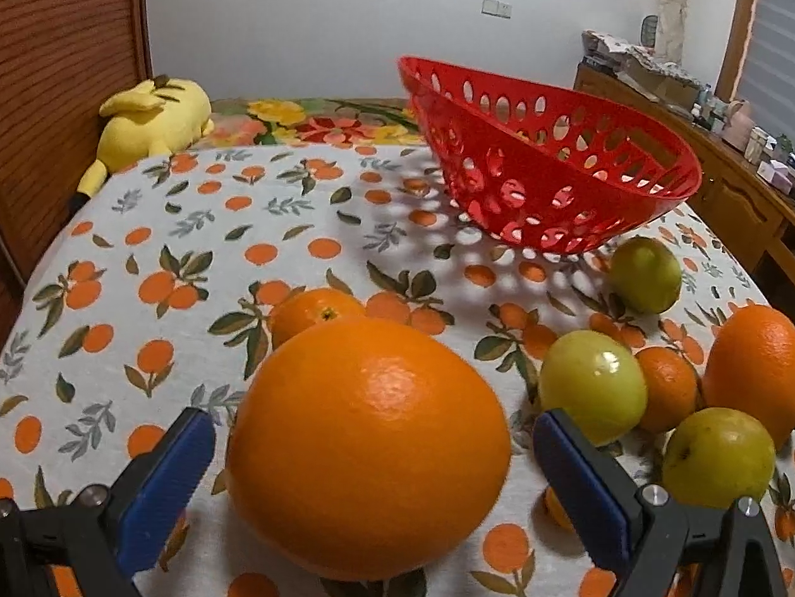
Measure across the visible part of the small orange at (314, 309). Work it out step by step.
Physical size: about 3.8 cm
Edge pixels: (268, 327), (351, 295)
Apparent size = sqrt((351 - 268)^2 + (327 - 295)^2) = 89 px
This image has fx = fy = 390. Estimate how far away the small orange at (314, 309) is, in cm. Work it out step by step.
Distance = focal length * physical size / apparent size = 390 * 3.8 / 89 = 16.7 cm
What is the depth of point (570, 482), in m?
0.083
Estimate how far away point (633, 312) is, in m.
0.231
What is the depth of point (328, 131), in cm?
108.0
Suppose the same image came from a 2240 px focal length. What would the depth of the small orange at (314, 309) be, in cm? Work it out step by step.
Distance = focal length * physical size / apparent size = 2240 * 3.8 / 89 = 95.6 cm
